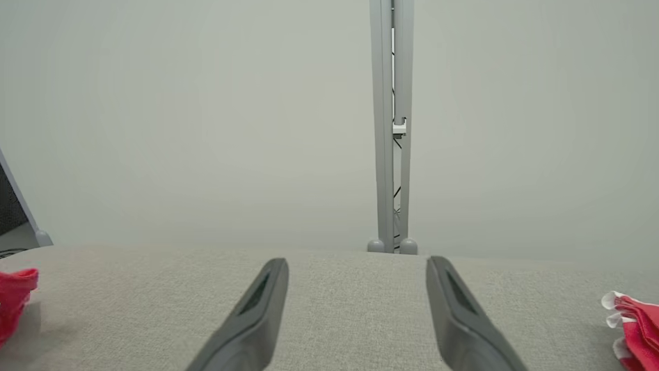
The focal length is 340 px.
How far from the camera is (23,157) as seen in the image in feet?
3.076

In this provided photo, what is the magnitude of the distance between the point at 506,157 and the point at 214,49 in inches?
23.46

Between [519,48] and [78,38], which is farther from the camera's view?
[78,38]

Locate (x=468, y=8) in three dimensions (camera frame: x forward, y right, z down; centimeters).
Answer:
(59.6, 22.9, -28.9)

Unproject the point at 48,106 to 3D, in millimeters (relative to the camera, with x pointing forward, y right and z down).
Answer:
(862, -656, -181)

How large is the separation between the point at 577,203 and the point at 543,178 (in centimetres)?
8.6

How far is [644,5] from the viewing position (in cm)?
52.3

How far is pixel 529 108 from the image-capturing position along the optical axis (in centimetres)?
61.1

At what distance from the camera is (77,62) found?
2.634ft

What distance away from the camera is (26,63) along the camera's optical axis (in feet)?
2.740

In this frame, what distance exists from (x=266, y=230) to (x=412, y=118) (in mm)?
418

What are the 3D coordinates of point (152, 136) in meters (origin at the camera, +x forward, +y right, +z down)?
(0.820, -0.398, -0.106)

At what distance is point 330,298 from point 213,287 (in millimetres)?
146

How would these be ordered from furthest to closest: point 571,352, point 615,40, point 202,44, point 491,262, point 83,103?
point 83,103, point 202,44, point 615,40, point 491,262, point 571,352

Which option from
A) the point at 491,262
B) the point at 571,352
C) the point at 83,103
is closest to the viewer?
the point at 571,352

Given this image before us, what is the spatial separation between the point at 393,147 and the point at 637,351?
0.539 m

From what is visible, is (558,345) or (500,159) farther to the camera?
(500,159)

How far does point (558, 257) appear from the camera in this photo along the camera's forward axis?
2.217 feet

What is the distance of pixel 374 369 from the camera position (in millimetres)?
261

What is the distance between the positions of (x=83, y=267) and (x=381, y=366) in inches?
18.21

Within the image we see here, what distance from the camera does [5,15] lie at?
0.806 metres

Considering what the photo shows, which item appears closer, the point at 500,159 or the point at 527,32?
the point at 527,32

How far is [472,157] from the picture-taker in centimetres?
66.7
